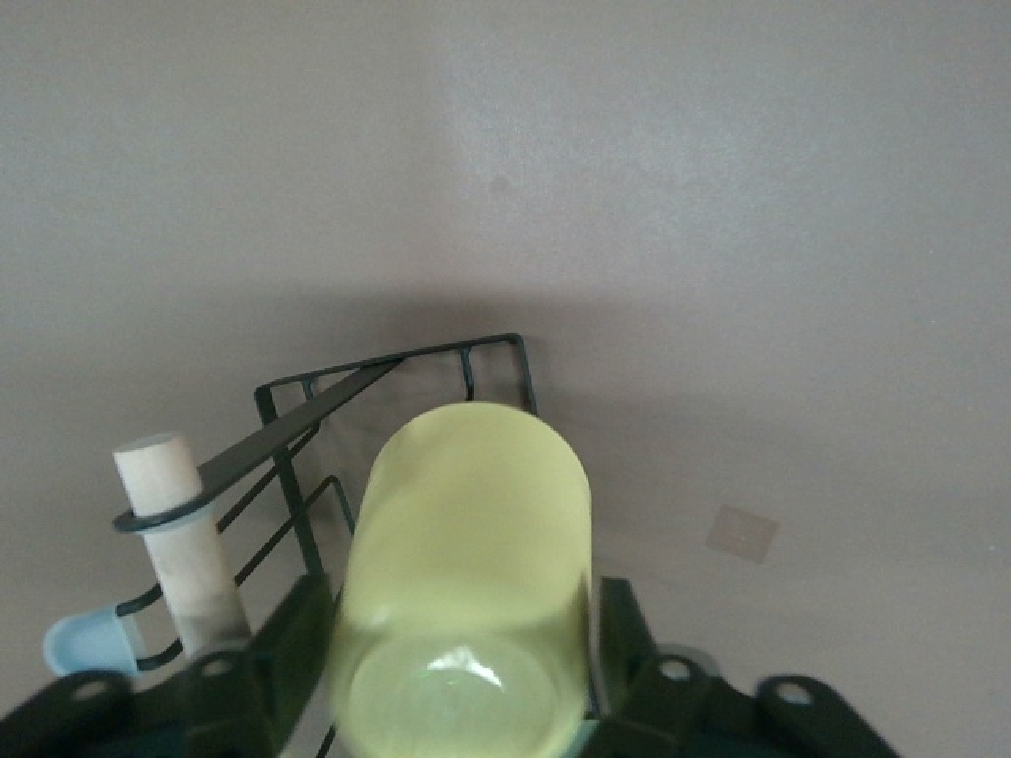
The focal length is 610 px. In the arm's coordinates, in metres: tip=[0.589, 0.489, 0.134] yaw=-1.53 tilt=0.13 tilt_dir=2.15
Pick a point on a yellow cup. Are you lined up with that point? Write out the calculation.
Yellow cup: pixel (465, 521)
Where the gripper would land: (469, 603)
Error right in the picture: about 0.000 m
Error up in the picture: about 0.026 m
Picture right, in the arm's axes = (cos(yaw), sin(yaw)) = (cos(-1.53), sin(-1.53)) = (0.041, -0.999)
Picture up, in the arm's axes = (-sin(yaw), cos(yaw)) = (0.999, 0.041)
Move = error right * picture right + error up * picture up = 0.000 * (0.041, -0.999) + 0.026 * (0.999, 0.041) = (0.026, 0.001) m
New position = tip + move = (0.589, 0.489) + (0.026, 0.001) = (0.615, 0.490) m
Length of the move = sqrt(0.026^2 + 0.001^2) = 0.026 m
Lined up (within 0.02 m)? 0.026 >= 0.02, so no
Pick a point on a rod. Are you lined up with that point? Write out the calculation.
Rod: pixel (196, 575)
Where the gripper would land: (469, 603)
Error right in the picture: about -0.052 m
Error up in the picture: about 0.026 m
Picture right, in the arm's axes = (cos(yaw), sin(yaw)) = (cos(-1.53), sin(-1.53)) = (0.041, -0.999)
Picture up, in the arm's axes = (-sin(yaw), cos(yaw)) = (0.999, 0.041)
Move = error right * picture right + error up * picture up = -0.052 * (0.041, -0.999) + 0.026 * (0.999, 0.041) = (0.024, 0.053) m
New position = tip + move = (0.589, 0.489) + (0.024, 0.053) = (0.613, 0.542) m
Length of the move = sqrt(0.024^2 + 0.053^2) = 0.058 m
Lined up (within 0.02 m)? 0.058 >= 0.02, so no
